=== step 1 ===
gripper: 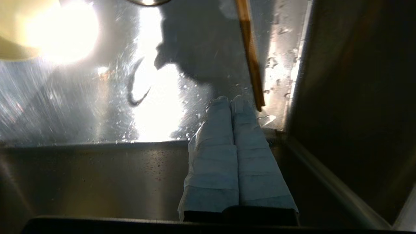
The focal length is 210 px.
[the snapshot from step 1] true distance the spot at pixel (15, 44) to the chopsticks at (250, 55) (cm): 31.6
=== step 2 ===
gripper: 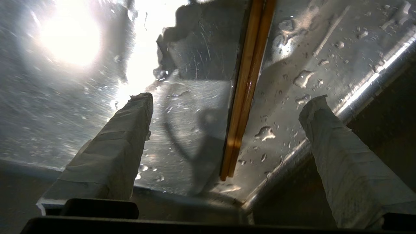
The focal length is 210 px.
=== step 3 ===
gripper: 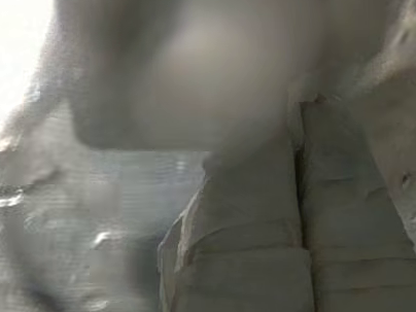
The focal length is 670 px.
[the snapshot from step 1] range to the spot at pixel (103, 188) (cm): 27.4
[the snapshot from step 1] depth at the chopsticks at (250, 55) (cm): 32.2
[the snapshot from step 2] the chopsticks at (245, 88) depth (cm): 17.2
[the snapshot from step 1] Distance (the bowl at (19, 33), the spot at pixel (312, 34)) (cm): 39.6
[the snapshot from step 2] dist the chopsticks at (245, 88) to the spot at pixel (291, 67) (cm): 3.9
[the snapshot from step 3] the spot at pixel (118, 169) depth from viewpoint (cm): 14.6
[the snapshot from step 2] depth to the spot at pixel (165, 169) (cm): 23.9
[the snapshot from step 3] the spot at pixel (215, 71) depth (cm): 12.7
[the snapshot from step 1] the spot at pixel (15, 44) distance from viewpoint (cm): 26.5
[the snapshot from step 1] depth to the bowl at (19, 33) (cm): 26.4
